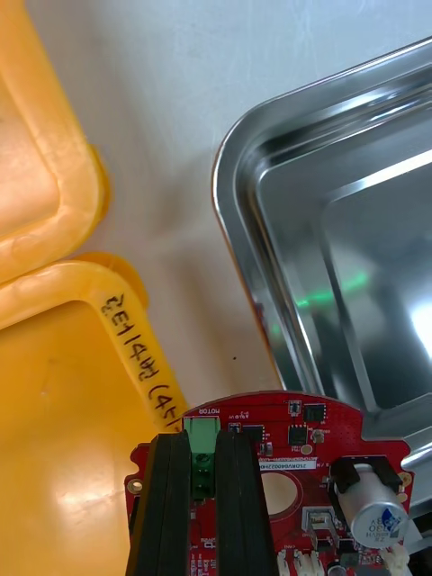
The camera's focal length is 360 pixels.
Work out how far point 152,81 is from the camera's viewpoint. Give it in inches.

7.0 in

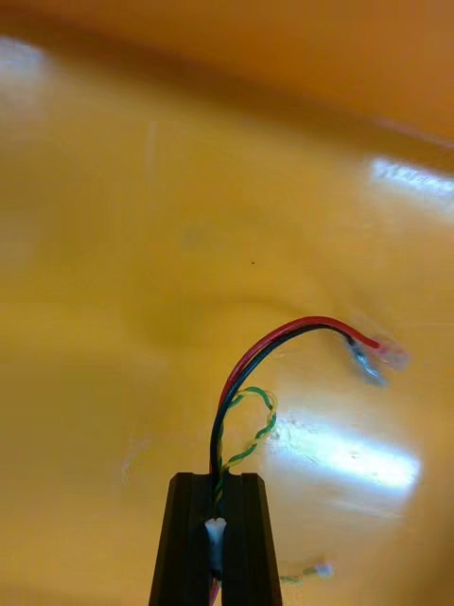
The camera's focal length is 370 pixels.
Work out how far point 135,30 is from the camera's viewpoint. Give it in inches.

3.8 in

